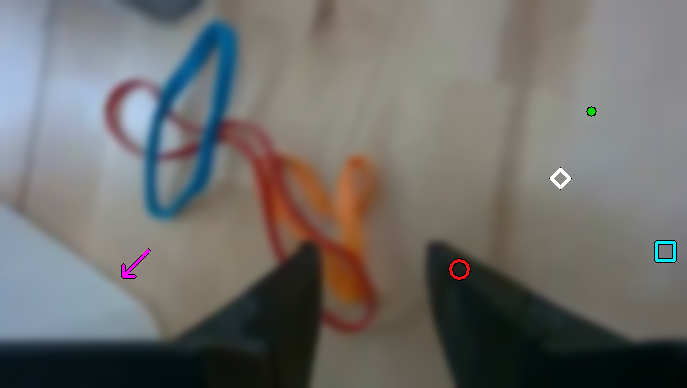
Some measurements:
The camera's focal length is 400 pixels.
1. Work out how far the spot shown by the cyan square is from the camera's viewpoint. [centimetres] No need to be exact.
Approximately 11cm
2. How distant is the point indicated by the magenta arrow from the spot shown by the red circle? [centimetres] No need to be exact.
Approximately 14cm
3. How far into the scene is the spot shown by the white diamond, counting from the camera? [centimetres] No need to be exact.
Approximately 12cm
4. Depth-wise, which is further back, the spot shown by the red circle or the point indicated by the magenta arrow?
The point indicated by the magenta arrow
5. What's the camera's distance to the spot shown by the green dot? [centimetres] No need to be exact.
Approximately 11cm
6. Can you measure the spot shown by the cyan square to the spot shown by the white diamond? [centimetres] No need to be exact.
Approximately 3cm
